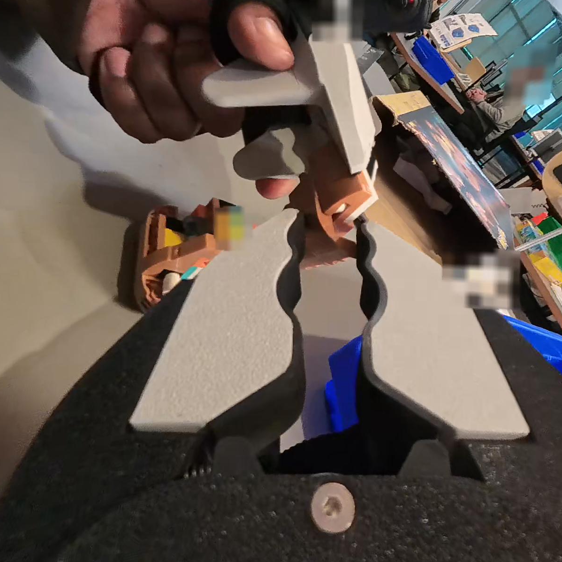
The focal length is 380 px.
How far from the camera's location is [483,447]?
0.060 metres

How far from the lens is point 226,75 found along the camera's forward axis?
0.145m

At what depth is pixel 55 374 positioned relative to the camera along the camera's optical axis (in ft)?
0.555

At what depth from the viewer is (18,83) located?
0.725 feet

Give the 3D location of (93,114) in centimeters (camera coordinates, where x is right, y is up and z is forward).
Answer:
(-11.2, 10.4, 24.2)

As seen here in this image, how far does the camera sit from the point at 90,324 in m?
0.186

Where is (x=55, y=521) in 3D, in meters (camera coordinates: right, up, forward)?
(-0.029, -0.032, 0.060)

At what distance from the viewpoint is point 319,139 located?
0.554 ft

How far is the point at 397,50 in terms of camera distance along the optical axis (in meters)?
2.417

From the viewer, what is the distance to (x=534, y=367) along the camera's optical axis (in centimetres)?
7.0

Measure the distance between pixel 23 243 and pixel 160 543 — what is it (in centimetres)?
17.2

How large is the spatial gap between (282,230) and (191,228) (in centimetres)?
8.7

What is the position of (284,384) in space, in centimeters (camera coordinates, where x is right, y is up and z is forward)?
(0.2, -1.9, 7.4)

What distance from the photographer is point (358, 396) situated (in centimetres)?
8.2
